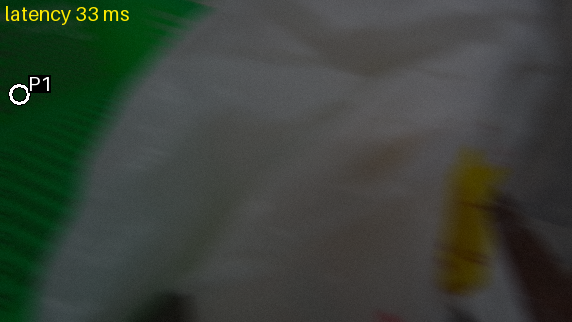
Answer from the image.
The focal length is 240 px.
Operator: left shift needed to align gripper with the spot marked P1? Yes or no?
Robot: yes
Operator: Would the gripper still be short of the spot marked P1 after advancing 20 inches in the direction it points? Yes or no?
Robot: no
